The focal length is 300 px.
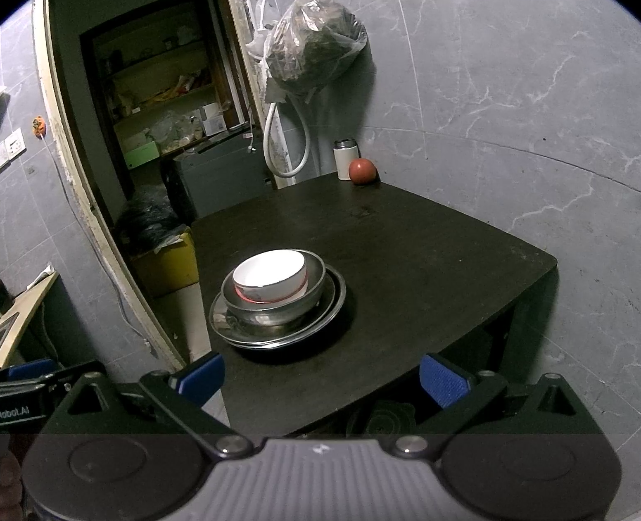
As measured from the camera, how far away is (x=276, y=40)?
1.988 ft

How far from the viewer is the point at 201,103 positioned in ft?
6.385

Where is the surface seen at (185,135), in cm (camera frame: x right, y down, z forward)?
(-100.0, -93.5, 198.8)

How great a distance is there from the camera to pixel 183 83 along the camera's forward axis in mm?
1791

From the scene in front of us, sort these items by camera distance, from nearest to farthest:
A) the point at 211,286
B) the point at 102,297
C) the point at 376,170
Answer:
the point at 211,286 → the point at 376,170 → the point at 102,297

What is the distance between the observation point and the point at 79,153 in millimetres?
806

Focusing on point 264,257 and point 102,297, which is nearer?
point 264,257

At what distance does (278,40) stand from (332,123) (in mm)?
336

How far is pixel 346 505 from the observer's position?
36 millimetres

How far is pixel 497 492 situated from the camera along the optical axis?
0.108ft

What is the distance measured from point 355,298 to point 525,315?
1.123 feet

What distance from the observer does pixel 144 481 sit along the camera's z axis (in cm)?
3.6

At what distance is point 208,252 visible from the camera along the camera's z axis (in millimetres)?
614

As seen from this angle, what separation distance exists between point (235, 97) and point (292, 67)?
1.627 metres

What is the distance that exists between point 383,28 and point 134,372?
153.3 centimetres

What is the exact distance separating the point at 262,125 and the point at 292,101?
21.2 centimetres

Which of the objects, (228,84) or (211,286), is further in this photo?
(228,84)

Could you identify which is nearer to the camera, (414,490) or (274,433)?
(414,490)

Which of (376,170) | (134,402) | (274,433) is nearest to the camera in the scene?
(134,402)

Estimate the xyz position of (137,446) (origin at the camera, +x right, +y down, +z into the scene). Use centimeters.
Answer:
(-3.7, 3.7, 4.6)

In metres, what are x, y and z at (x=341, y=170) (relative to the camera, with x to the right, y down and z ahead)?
(0.058, -0.250, 0.831)

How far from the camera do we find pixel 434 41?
16.12 inches

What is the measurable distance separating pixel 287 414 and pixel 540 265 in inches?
15.43
